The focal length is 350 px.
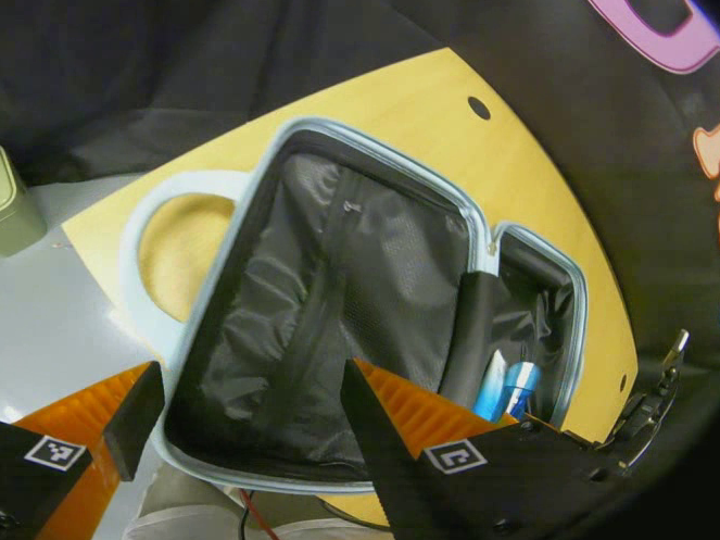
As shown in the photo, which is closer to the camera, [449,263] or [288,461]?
[288,461]

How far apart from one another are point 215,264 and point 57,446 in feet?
0.480

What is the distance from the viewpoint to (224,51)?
0.586 meters

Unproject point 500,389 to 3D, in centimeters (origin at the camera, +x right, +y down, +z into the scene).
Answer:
(16.6, 15.2, 35.1)

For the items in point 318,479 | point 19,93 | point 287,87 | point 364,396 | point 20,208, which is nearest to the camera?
point 364,396

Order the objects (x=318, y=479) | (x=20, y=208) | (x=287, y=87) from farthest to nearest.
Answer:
(x=287, y=87)
(x=20, y=208)
(x=318, y=479)

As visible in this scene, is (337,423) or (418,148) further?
(418,148)

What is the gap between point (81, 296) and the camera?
637mm

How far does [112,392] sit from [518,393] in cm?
39.8

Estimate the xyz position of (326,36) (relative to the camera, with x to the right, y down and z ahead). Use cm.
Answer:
(-3.6, -60.4, 63.4)

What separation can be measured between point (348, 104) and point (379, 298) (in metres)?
0.254

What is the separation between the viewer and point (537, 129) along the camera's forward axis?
1.957ft

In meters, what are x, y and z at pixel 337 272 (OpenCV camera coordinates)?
(-0.016, 0.002, 0.251)

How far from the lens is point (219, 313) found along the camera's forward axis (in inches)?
7.56

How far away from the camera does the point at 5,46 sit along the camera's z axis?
0.554 feet

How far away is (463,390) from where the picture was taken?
0.260 meters

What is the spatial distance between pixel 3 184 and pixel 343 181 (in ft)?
2.053

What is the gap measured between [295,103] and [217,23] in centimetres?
45.7

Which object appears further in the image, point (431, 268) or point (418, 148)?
point (418, 148)

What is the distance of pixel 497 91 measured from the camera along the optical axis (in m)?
0.593

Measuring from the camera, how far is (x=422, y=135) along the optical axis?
412mm

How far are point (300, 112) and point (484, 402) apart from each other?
395mm

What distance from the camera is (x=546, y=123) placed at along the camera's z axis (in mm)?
566
